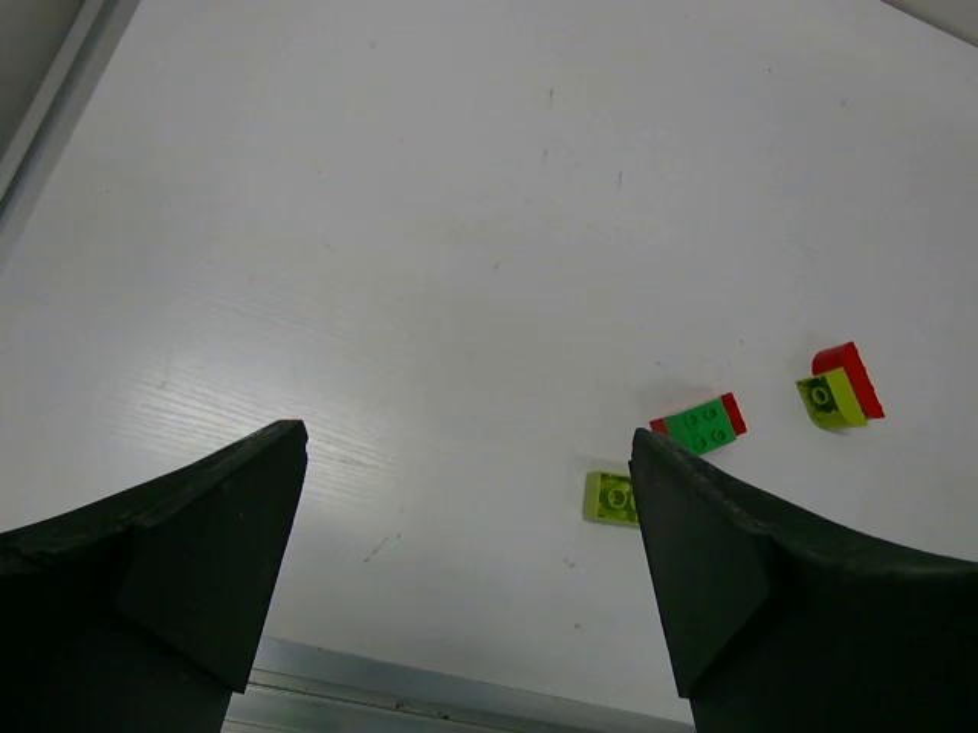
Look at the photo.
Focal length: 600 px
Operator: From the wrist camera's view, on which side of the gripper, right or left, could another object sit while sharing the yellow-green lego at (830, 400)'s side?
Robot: right
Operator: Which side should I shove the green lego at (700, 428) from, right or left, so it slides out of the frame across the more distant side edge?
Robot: right
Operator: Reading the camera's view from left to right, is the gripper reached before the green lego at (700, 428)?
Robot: yes
